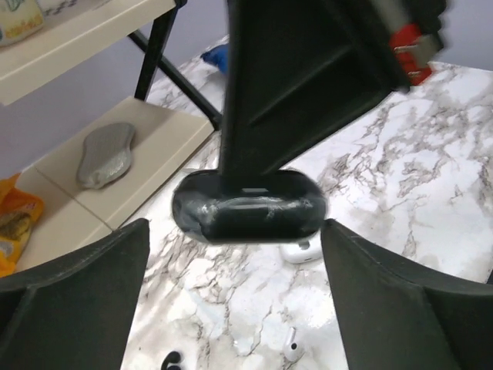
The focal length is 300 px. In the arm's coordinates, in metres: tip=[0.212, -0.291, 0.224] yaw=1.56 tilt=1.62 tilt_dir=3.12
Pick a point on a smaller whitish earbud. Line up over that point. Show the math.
Smaller whitish earbud: pixel (293, 348)
Spot straight below the gripper: (235, 226)
Error right in the image ≈ 0.015 m
Error up in the image ≈ -0.005 m
Image right, in the arm's axes = (cos(yaw), sin(yaw)) = (cos(1.56), sin(1.56)) = (0.011, 1.000)
Image up, in the arm's axes = (-sin(yaw), cos(yaw)) = (-1.000, 0.011)
Move = error right × image right + error up × image up = 0.015 × (0.011, 1.000) + (-0.005) × (-1.000, 0.011) = (0.005, 0.015) m
Target = tip + move = (0.212, -0.291) + (0.005, 0.015) = (0.217, -0.276) m
Distance to move = √(0.005² + 0.015²) = 0.016 m
Lined up before moving (within 0.02 m)? 0.016 < 0.02, so yes
